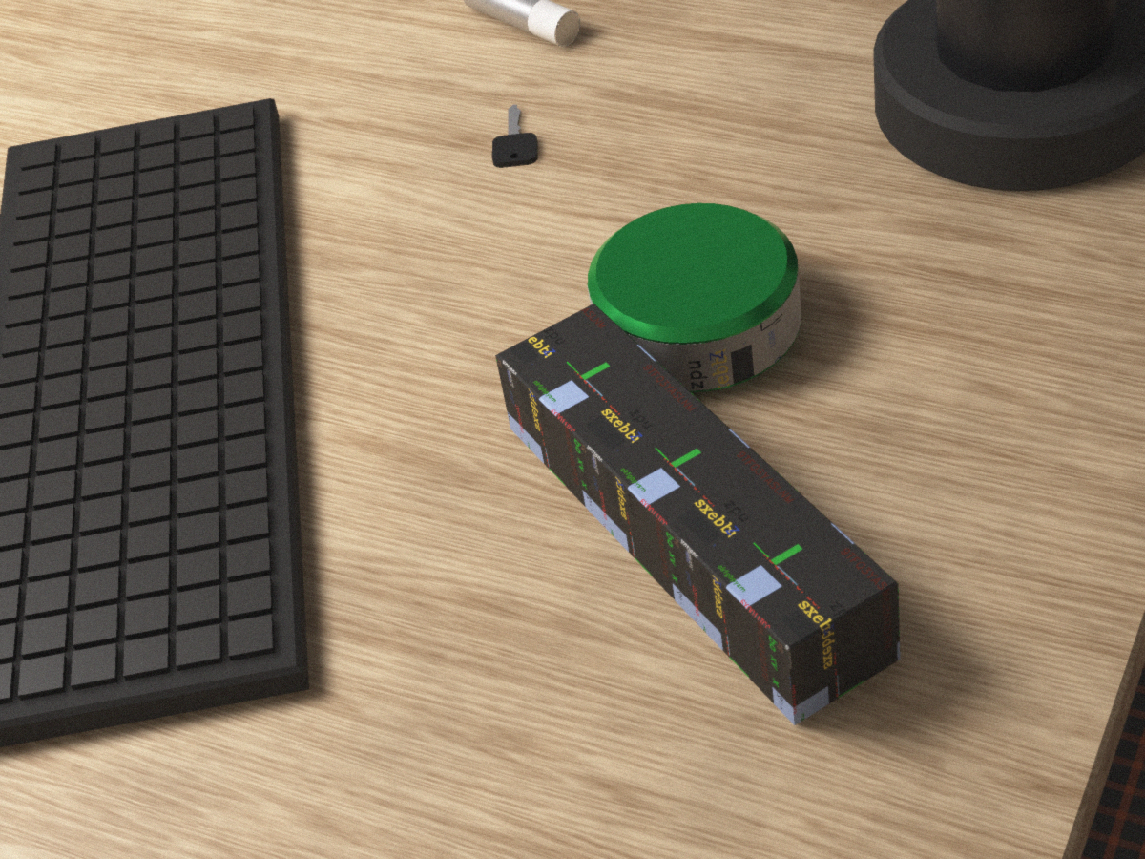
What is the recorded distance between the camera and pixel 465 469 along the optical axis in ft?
2.625

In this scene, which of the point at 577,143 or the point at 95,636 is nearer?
the point at 95,636

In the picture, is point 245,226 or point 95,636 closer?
point 95,636

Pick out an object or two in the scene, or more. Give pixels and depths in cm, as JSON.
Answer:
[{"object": "keyboard", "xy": [147, 426], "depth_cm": 81.6}, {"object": "key", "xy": [514, 144], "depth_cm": 94.2}]

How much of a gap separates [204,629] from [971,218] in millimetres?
369

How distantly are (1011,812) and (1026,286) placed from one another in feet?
0.845

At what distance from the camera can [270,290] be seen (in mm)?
872

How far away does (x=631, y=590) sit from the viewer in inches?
29.31

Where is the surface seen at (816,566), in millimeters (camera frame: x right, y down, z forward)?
(82, 46, 686)

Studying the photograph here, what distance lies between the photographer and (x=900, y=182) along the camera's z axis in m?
0.892

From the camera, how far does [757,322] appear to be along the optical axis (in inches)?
31.20

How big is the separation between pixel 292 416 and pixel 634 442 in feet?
0.526

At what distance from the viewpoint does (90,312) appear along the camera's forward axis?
0.877 m

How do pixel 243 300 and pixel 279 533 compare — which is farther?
pixel 243 300

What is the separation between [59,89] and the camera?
1030 millimetres

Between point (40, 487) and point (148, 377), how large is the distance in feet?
0.222

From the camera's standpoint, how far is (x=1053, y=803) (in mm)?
658

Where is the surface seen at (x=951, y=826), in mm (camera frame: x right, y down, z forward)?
(122, 128, 656)
